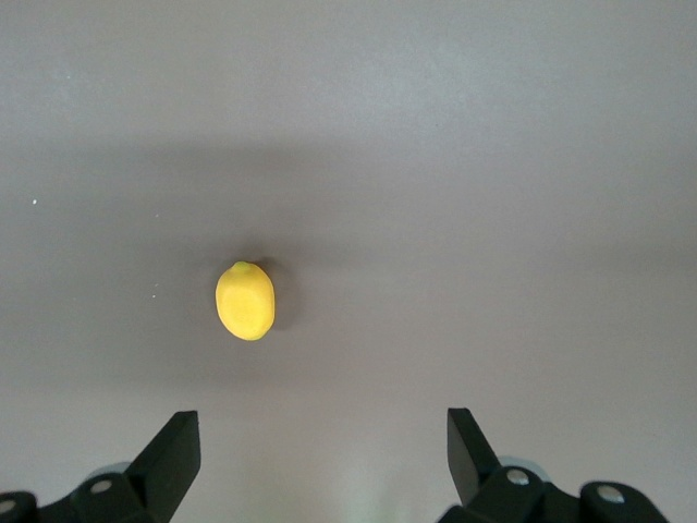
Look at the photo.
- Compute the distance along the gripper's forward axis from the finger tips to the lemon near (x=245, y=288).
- about 11.2 in
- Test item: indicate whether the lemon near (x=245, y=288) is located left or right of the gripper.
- left
